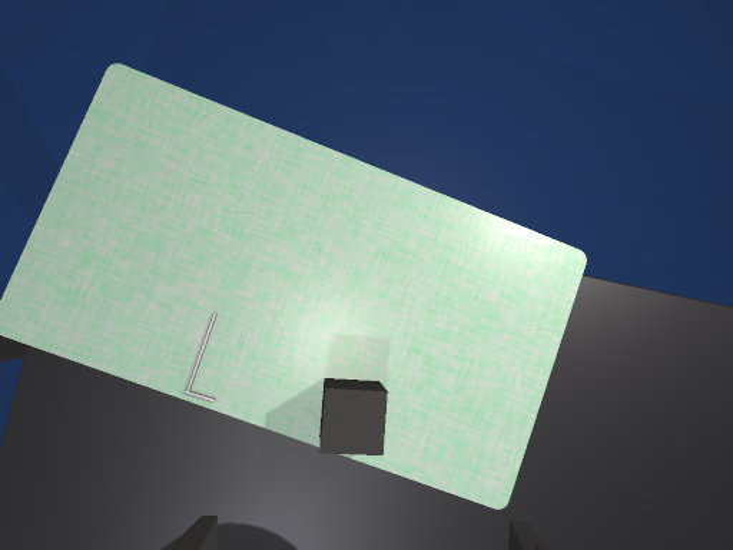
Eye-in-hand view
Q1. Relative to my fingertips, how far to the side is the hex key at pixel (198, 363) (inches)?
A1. left: 6.0in

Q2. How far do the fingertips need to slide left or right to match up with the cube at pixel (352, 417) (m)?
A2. left: 0.011m

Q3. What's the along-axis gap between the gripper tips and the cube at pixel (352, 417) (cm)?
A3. around 23.9cm

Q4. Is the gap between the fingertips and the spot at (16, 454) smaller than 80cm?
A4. yep

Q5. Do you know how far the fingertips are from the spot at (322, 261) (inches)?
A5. around 12.5in

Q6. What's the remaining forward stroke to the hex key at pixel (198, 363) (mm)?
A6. around 279mm

